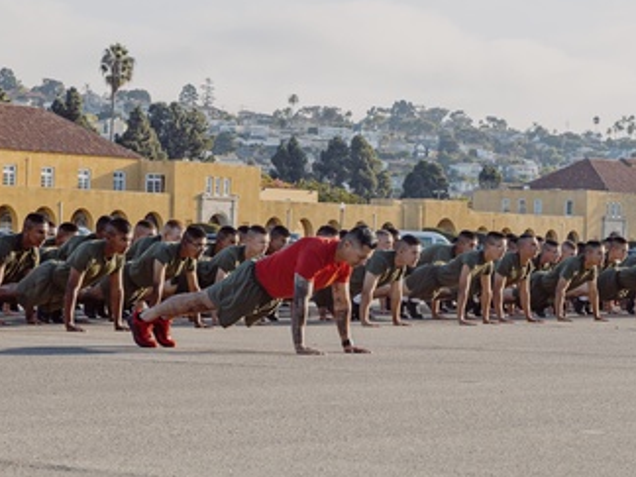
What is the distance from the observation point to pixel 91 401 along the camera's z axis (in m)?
11.8

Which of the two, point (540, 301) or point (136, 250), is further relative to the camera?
point (540, 301)

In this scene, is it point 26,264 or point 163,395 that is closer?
point 163,395

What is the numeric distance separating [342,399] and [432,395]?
0.74 metres

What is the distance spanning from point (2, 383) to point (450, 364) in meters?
4.69

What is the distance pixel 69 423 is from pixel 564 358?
27.8ft

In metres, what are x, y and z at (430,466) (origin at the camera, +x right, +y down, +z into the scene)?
(0.48, 0.97, 8.75)

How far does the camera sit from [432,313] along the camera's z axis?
96.6ft

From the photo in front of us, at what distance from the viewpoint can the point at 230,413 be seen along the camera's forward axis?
440 inches

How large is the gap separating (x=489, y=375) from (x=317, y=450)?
5.89 meters

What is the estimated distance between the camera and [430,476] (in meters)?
8.42

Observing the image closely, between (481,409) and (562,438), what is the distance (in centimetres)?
172

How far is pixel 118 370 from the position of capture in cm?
1481

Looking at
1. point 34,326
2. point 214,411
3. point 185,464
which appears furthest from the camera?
point 34,326

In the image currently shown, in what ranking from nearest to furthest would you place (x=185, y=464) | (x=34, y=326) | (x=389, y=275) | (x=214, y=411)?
(x=185, y=464) → (x=214, y=411) → (x=34, y=326) → (x=389, y=275)

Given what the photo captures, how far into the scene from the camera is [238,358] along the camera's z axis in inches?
658

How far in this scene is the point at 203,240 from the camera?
23052 mm

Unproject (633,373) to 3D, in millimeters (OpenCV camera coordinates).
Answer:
(2414, 1039, 15657)

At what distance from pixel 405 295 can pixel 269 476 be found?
68.9 feet

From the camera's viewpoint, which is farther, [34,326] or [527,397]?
[34,326]

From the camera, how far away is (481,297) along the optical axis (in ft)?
95.0

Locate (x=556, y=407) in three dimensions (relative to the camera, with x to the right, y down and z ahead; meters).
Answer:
(1.40, 0.99, 11.99)

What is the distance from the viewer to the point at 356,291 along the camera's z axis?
2877 centimetres
